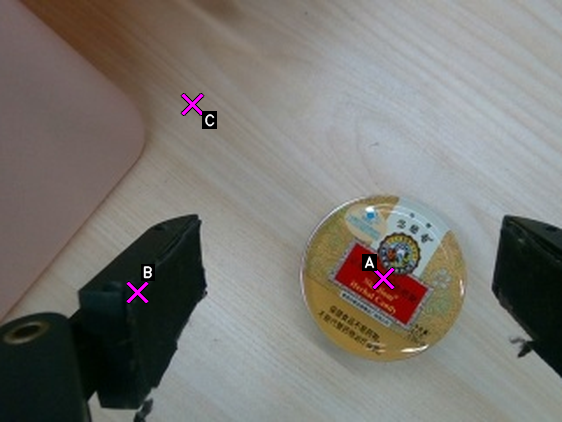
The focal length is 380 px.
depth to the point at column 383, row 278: 0.16 meters
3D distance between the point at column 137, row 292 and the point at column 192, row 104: 0.15 meters
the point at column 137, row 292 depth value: 0.07 meters
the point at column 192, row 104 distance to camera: 0.20 meters
